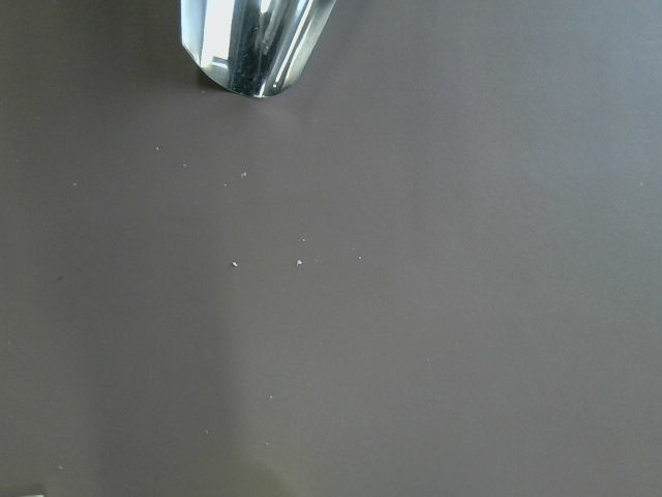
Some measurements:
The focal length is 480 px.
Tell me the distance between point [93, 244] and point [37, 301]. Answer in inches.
approx 1.9 in
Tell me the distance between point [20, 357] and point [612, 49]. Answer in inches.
approx 16.1 in
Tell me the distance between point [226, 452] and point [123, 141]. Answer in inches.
approx 8.0 in
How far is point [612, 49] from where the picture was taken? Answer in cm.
29.1 cm.
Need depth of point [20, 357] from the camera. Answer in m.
I'd say 0.293 m.
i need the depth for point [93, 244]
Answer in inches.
Close to 11.4 in.
